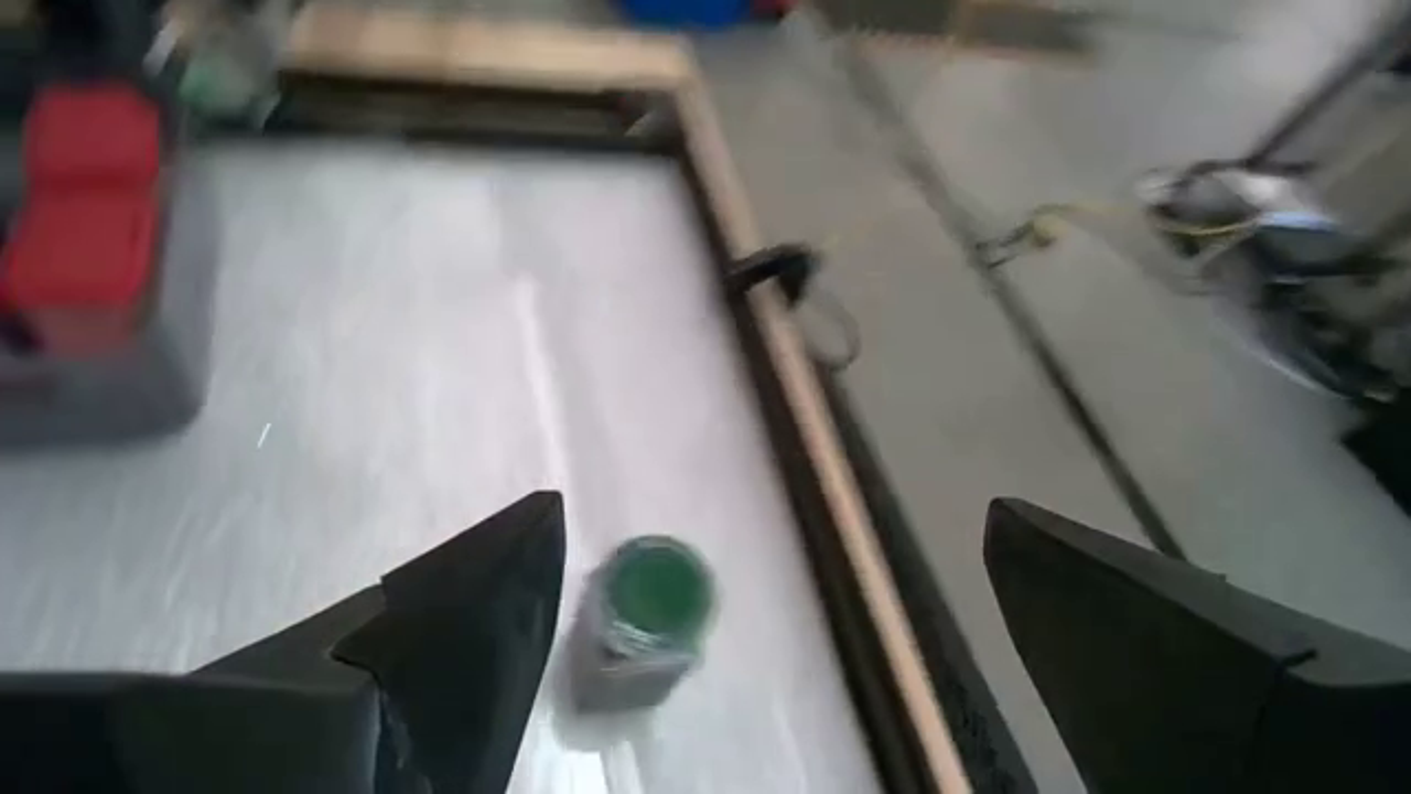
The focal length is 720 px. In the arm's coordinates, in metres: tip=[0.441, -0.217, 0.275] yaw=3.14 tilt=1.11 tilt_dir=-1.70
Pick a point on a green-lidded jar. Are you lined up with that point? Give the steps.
Green-lidded jar: at (649, 598)
Where the gripper would land, going straight down: below the picture
Offset right in the picture ≈ 0.005 m
Offset up in the picture ≈ 0.066 m
Picture right, in the arm's axes = (cos(yaw), sin(yaw)) = (cos(3.14), sin(3.14)) = (-1.000, 0.002)
Picture up, in the arm's axes = (-sin(yaw), cos(yaw)) = (-0.002, -1.000)
Move = offset right · picture right + offset up · picture up = 0.005 · (-1.000, 0.002) + 0.066 · (-0.002, -1.000) = (-0.005, -0.066) m
Goal = tip + move = (0.441, -0.217) + (-0.005, -0.066) = (0.436, -0.283) m
Length of the move = √((-0.005)² + (-0.066)²) = 0.066 m
Lined up (within 0.02 m)? 0.066 ≥ 0.02, so no
